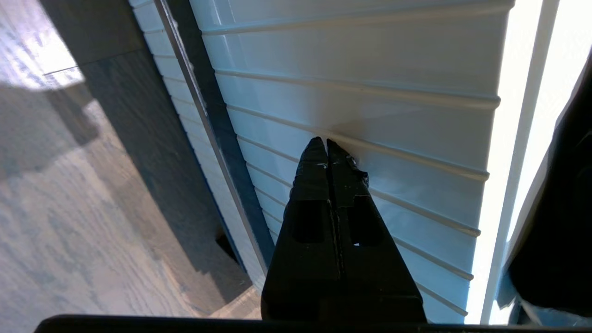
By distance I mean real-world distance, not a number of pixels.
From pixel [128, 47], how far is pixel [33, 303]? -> approx. 356 millimeters
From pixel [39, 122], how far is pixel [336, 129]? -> approx. 380 millimeters
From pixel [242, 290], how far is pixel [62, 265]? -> approx. 332 millimeters
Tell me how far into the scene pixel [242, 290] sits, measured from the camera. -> approx. 630 millimeters
